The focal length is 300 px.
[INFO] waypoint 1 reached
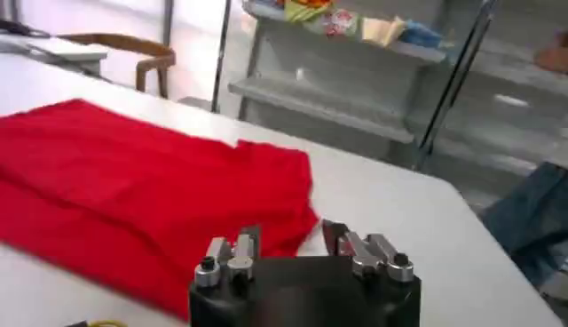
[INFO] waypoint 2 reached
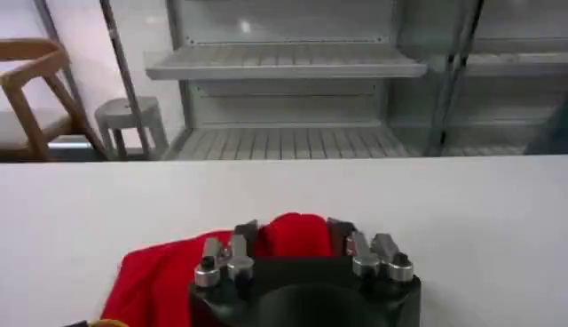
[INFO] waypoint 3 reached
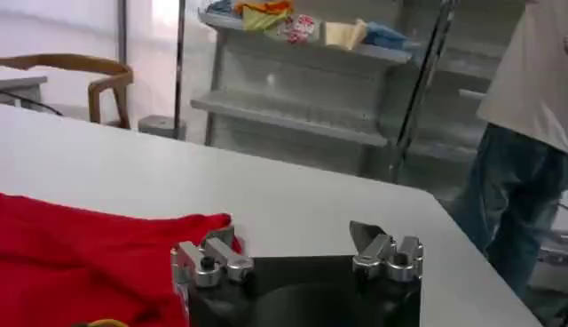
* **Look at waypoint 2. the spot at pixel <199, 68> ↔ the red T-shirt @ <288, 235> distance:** 0.86 metres
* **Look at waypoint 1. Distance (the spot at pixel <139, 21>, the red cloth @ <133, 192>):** 2.11 metres
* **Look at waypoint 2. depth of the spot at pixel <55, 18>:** 1.40 metres
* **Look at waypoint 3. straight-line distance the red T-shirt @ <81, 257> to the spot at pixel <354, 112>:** 1.49 metres
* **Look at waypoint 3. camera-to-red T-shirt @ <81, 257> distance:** 0.30 metres
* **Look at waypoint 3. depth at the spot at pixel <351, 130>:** 1.34 metres
